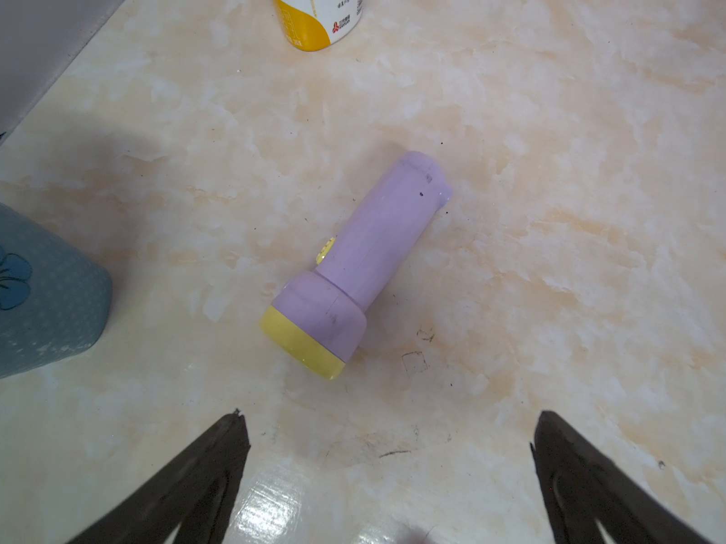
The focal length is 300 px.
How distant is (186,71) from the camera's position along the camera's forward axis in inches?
8.69

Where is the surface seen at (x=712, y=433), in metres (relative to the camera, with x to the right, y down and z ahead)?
(0.194, 0.084, 0.157)

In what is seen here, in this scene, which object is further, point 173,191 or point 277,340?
point 173,191

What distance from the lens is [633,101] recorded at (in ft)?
0.681

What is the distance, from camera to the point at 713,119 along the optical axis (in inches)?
7.98

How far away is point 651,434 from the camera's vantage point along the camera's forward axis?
15.8 centimetres

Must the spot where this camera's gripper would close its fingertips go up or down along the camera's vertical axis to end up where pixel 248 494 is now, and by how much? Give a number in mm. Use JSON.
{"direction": "down", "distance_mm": 56}

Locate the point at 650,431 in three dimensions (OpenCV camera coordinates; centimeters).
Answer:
(15.9, 8.2, 15.9)

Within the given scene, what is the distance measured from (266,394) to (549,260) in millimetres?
182

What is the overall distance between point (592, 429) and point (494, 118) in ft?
0.629

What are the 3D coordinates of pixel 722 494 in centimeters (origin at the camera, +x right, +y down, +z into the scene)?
(19.1, 11.1, 15.1)

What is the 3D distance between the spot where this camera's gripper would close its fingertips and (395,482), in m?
0.082

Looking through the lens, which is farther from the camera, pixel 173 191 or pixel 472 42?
pixel 472 42

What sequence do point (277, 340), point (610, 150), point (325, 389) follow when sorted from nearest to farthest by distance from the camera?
point (277, 340)
point (325, 389)
point (610, 150)

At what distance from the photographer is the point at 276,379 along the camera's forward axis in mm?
171

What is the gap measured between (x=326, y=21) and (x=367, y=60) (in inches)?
1.37

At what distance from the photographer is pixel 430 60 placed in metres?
0.219

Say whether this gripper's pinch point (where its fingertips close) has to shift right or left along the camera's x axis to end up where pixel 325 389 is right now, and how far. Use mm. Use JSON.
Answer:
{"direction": "left", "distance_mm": 27}

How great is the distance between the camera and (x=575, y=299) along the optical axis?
176 millimetres

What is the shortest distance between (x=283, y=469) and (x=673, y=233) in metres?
0.271

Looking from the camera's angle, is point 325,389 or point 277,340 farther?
point 325,389

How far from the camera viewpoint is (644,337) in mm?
170

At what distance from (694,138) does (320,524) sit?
334 millimetres

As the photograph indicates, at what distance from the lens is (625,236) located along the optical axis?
184 millimetres

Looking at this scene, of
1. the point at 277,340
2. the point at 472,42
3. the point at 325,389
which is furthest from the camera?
the point at 472,42

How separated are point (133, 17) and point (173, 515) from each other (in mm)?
306

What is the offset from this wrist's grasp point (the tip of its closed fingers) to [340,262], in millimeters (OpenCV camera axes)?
(-17, -52, 51)
